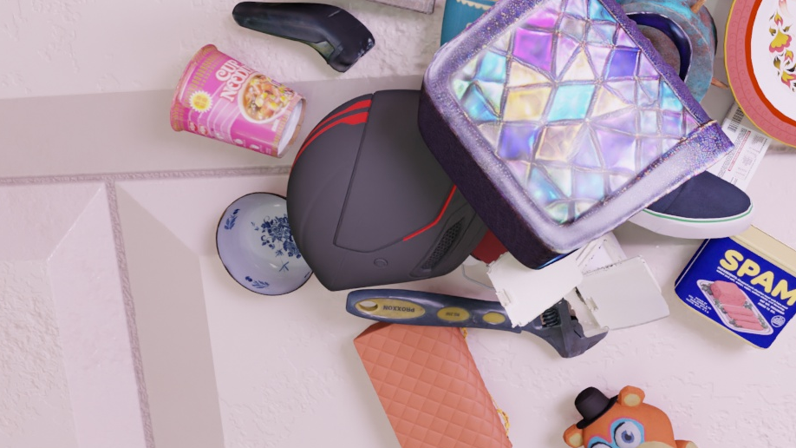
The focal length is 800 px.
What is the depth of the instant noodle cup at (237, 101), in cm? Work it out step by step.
Edges: (179, 80), (298, 130)
Real size ≈ 13.2 cm
Size in the image = √((298 - 179)² + (130 - 80)²) = 129 px
Depth = focal length · real size / size in the image = 800 · 13.2 / 129 = 81.9 cm
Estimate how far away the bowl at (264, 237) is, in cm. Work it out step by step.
Edges: (242, 196), (278, 295)
Real size ≈ 11.4 cm
Size in the image = √((278 - 242)² + (295 - 196)²) = 105 px
Depth = focal length · real size / size in the image = 800 · 11.4 / 105 = 86.9 cm
